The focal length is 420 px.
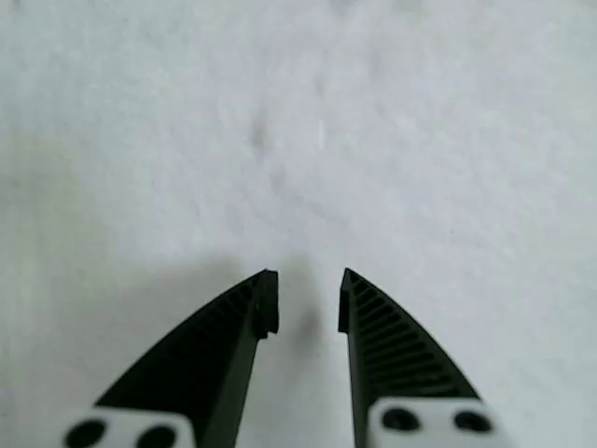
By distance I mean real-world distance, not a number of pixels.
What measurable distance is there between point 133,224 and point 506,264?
12.6 centimetres

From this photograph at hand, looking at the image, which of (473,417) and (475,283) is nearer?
(473,417)

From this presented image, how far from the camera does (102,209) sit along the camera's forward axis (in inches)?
5.93

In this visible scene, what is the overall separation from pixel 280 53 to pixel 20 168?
0.10m

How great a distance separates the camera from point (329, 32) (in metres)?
0.15

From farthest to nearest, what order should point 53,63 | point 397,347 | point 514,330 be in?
point 53,63
point 514,330
point 397,347

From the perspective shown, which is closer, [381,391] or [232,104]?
[381,391]

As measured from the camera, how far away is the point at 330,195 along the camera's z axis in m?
0.14

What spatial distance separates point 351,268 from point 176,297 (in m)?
0.06

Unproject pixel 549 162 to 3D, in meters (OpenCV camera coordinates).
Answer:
(0.083, -0.020, 0.139)

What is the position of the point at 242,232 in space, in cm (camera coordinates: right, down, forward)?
(-1.9, 0.3, 14.4)

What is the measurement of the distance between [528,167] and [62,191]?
6.35 inches

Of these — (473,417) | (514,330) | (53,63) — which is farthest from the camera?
(53,63)

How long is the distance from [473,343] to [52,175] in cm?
15.6

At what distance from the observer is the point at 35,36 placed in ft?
0.54

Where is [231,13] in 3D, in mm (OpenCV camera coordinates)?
(-25, -78, 158)

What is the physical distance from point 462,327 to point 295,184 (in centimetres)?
7.1

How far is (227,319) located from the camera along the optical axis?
10.7 centimetres

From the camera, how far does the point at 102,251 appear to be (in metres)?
0.15

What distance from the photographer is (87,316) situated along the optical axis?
0.477 ft

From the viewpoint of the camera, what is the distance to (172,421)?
0.07 meters

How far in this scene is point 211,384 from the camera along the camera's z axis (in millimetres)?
84
